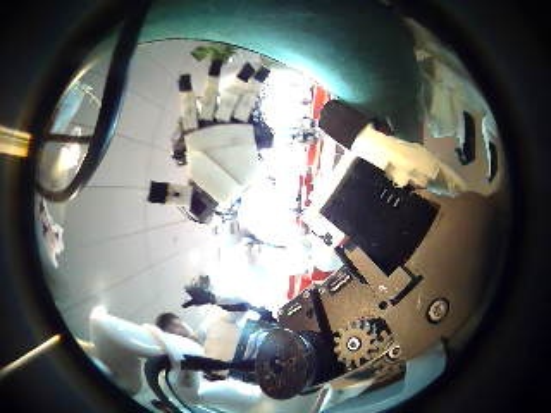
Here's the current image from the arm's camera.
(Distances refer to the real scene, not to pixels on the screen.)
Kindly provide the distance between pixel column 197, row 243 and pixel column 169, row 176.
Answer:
Around 1.41 metres.
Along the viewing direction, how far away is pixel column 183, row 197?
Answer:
Around 0.15 metres.
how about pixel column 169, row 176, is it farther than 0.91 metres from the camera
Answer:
Yes.
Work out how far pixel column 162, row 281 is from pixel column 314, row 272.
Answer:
Around 2.31 metres.
